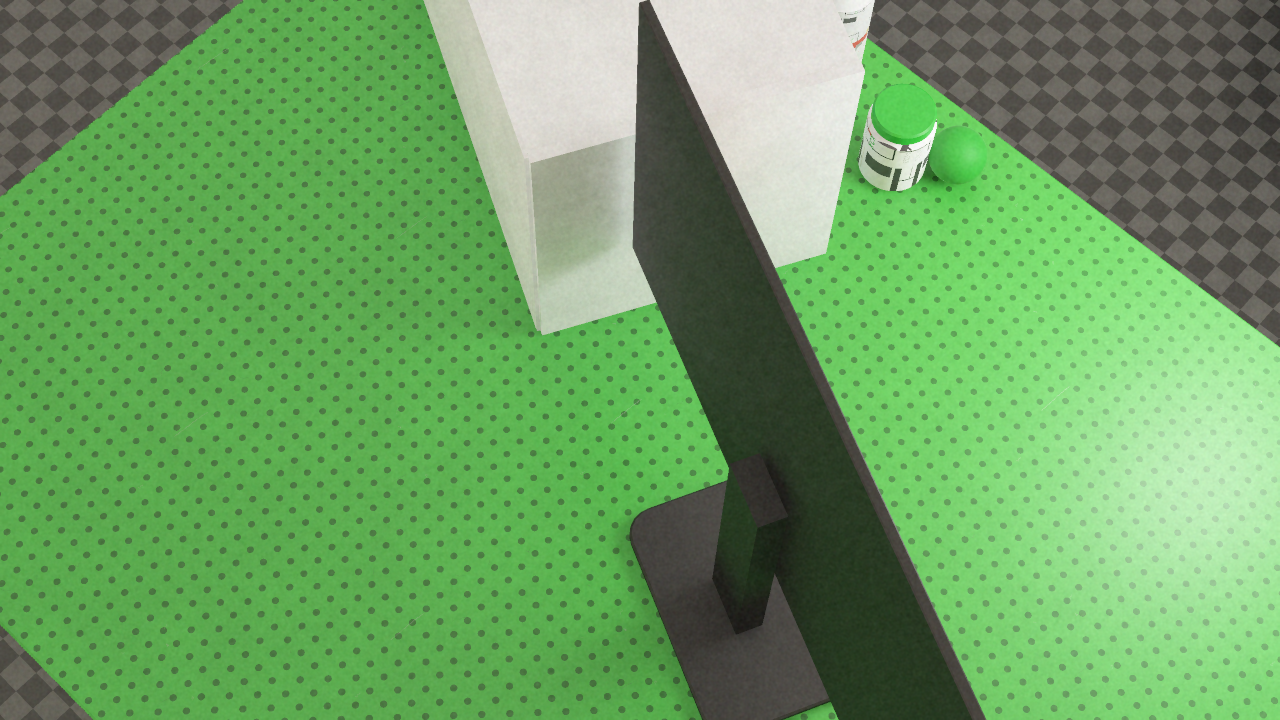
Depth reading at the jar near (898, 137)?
~1.82 m
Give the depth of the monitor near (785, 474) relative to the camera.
~1.44 m
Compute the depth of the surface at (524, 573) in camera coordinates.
~1.74 m
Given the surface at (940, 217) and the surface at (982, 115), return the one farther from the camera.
the surface at (982, 115)
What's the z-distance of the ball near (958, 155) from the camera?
~1.87 m
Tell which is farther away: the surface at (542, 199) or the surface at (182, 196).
the surface at (182, 196)
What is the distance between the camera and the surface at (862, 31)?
~1.90 m
